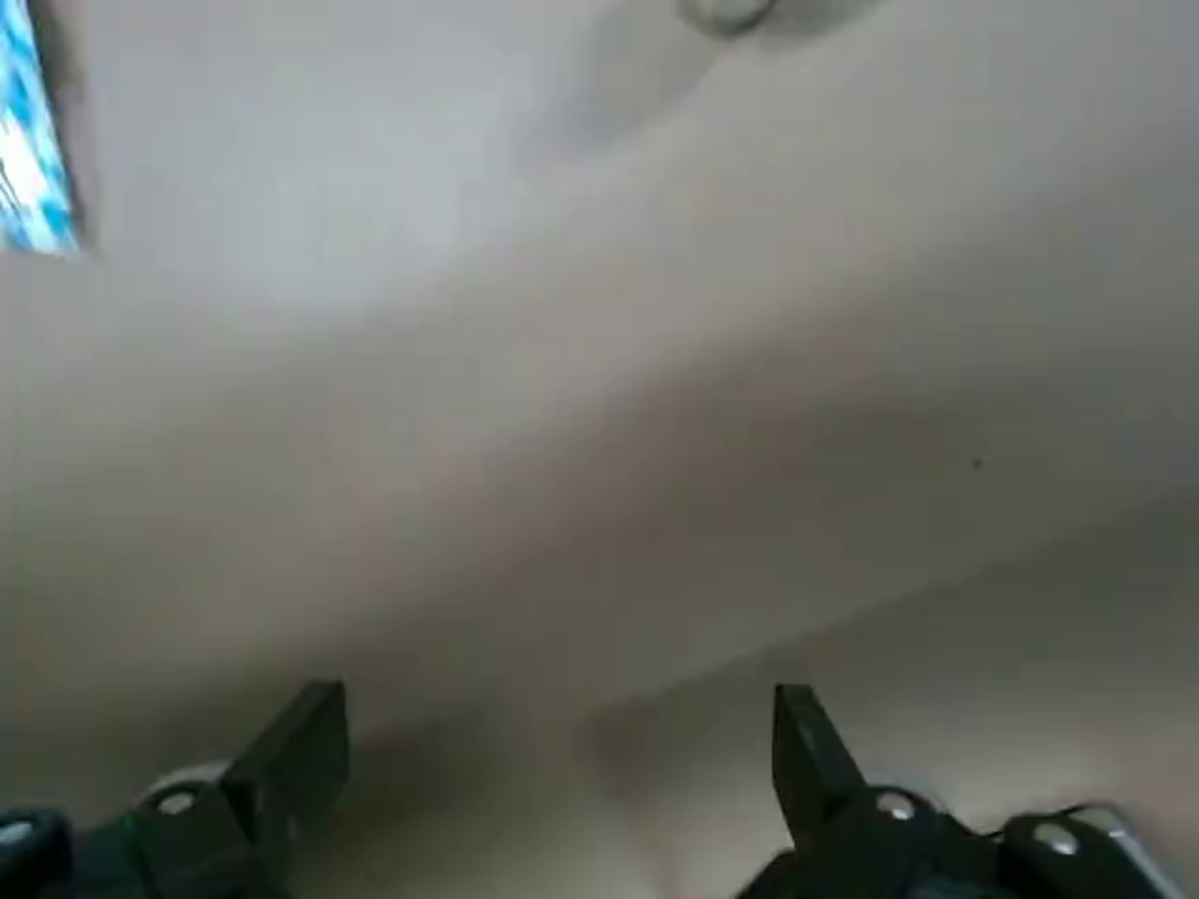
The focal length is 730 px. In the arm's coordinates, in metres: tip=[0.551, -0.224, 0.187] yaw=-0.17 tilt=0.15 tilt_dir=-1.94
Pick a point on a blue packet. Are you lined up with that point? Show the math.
Blue packet: pixel (34, 197)
Spot straight below the gripper: (603, 459)
Offset right in the picture ≈ -0.251 m
Offset up in the picture ≈ 0.118 m
Picture right, in the arm's axes = (cos(yaw), sin(yaw)) = (cos(-0.17), sin(-0.17)) = (0.986, -0.169)
Picture up, in the arm's axes = (-sin(yaw), cos(yaw)) = (0.169, 0.986)
Move = offset right * picture right + offset up * picture up = -0.251 * (0.986, -0.169) + 0.118 * (0.169, 0.986) = (-0.228, 0.159) m
New position = tip + move = (0.551, -0.224) + (-0.228, 0.159) = (0.323, -0.065) m
Distance to move = sqrt((-0.228)^2 + 0.159^2) = 0.278 m
Lined up (within 0.02 m)? 0.278 >= 0.02, so no
